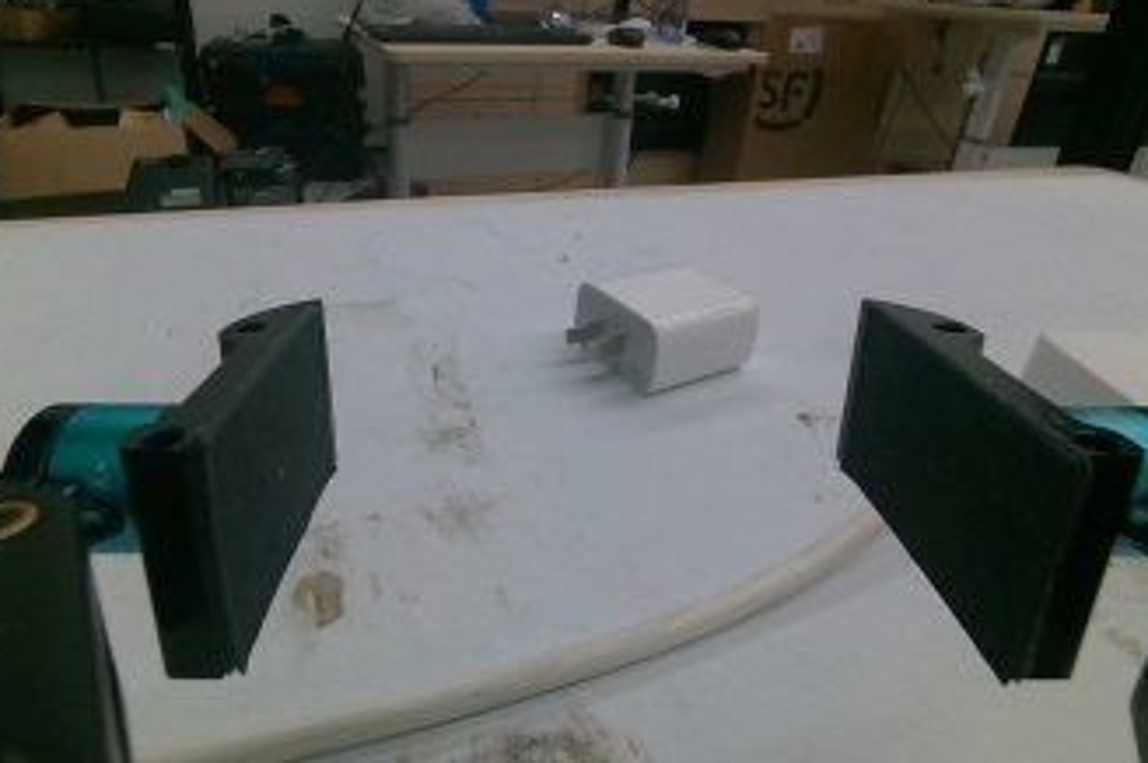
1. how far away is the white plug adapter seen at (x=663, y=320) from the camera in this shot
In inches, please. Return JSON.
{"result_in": 10.1}
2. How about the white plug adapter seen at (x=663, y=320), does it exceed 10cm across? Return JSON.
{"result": false}
